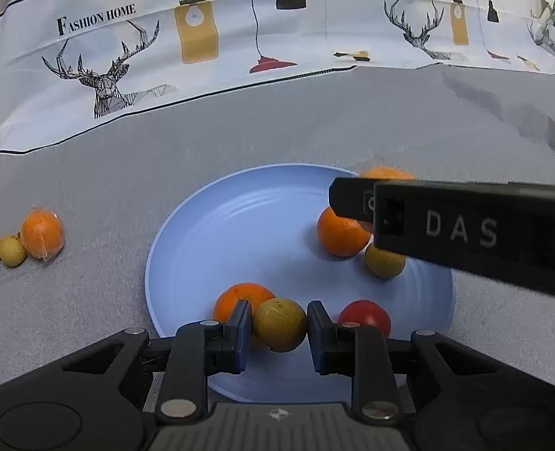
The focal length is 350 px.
[request] The spot at (1, 241) vs the spot at (288, 371), which is nearer the lens? Reply in plain English.
[reply] For the spot at (1, 241) versus the spot at (288, 371), closer to the camera is the spot at (288, 371).
[request] The spot at (319, 88) vs the spot at (97, 300), which is nearer the lens? Reply in plain English.
[reply] For the spot at (319, 88) versus the spot at (97, 300), closer to the camera is the spot at (97, 300).
[request] The spot at (545, 46) vs the spot at (49, 329), which is nearer the lens? Reply in plain English.
[reply] For the spot at (545, 46) versus the spot at (49, 329), closer to the camera is the spot at (49, 329).
[request] Depth estimate for the spot at (29, 364), please. A rough figure will do. Reply in plain English.
[reply] The estimated depth of the spot at (29, 364) from the camera is 172 millimeters.
[request] Tell me how far it is between the spot at (29, 364) and the spot at (545, 46). A rough figure will do. Reply in plain English.
[reply] From the spot at (29, 364) to the spot at (545, 46) it is 1341 millimeters.
[request] Say how far the spot at (1, 241) is from the spot at (288, 371). A rough figure will do. Reply in plain English.
[reply] The real-world distance between the spot at (1, 241) and the spot at (288, 371) is approximately 253 millimeters.
[request] Checking: how far is the spot at (49, 329) from the spot at (319, 88)? A rough figure will do. Reply in plain English.
[reply] The spot at (49, 329) and the spot at (319, 88) sit about 418 millimeters from each other.
